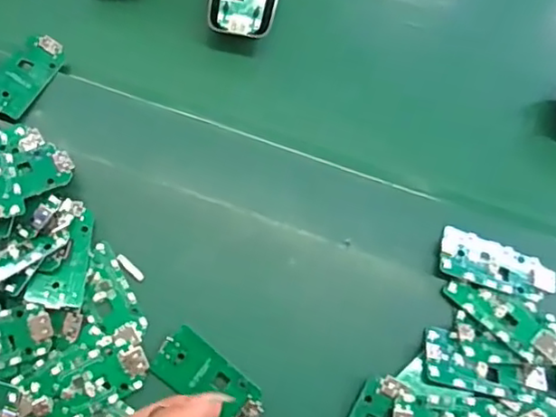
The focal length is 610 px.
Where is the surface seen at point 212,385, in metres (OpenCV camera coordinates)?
(-0.038, 0.098, 0.340)

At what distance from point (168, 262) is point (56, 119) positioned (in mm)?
117

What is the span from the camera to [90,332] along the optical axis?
1.095 ft

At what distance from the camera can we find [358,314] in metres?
0.369

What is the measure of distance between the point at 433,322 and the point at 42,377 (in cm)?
22.4

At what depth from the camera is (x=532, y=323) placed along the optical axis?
1.253 feet

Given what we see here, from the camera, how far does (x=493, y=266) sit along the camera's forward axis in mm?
392

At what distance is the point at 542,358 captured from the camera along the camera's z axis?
1.225ft

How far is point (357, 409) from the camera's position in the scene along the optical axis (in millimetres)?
354

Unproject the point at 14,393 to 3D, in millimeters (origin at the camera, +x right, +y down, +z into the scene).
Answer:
(-141, 99, 307)

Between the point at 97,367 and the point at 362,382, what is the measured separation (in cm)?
14.8

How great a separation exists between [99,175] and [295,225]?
124mm

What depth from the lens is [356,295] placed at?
37.3 centimetres

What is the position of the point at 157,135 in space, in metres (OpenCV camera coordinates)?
(-0.078, -0.047, 0.381)

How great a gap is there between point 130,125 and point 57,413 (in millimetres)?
179

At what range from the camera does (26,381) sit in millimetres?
314

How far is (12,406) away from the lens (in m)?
0.304
